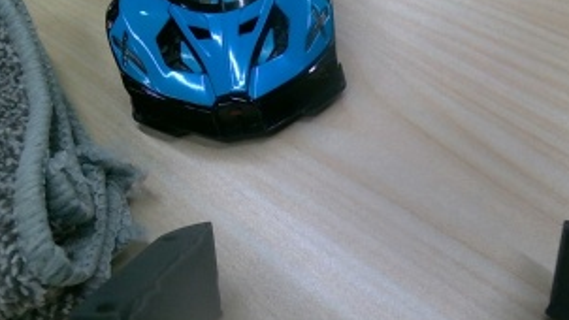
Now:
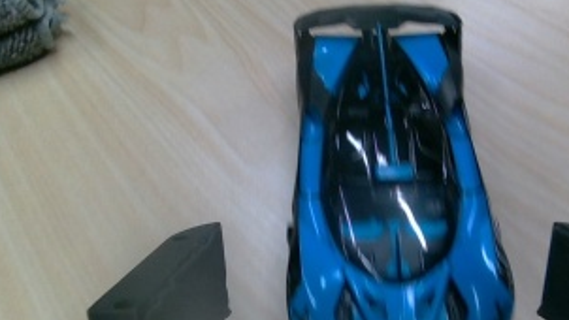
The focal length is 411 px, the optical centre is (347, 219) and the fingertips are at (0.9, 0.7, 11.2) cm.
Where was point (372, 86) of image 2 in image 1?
out of view
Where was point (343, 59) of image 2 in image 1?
out of view
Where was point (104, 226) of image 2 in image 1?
out of view
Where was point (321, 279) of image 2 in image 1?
[141, 12]
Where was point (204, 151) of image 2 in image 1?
out of view
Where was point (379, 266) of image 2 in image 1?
out of view
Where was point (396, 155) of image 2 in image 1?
out of view
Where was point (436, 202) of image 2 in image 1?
out of view
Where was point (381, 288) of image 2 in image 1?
[205, 17]
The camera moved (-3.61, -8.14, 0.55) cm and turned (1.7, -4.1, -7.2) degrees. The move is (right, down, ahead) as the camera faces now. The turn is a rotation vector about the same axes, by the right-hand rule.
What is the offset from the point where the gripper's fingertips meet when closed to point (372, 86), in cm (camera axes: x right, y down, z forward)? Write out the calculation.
Match in image 1: out of view, so can't triangulate
Depth by eye ≈ 15.3 cm
Right of the camera = (x - centre x) * depth / focal length = (372 - 347) * 15.3 / 411 = 0.9 cm
Down from the camera = (y - centre y) * depth / focal length = (86 - 219) * 15.3 / 411 = -5.0 cm
From the fingertips = (right, down, depth) - fingertips = (0.9, -5.0, 15.3) - (0.9, 0.7, 11.2) = (0.0, -5.7, 4.1) cm
Is that point where the fingertips would close? no
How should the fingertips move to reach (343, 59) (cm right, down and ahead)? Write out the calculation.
Match in image 1: out of view, so can't triangulate
Depth by eye ≈ 15.8 cm
Right of the camera = (x - centre x) * depth / focal length = (343 - 347) * 15.8 / 411 = -0.2 cm
Down from the camera = (y - centre y) * depth / focal length = (59 - 219) * 15.8 / 411 = -6.2 cm
From the fingertips = (right, down, depth) - fingertips = (-0.2, -6.2, 15.8) - (0.9, 0.7, 11.2) = (-1.1, -6.9, 4.6) cm
Is that point where the fingertips would close? no
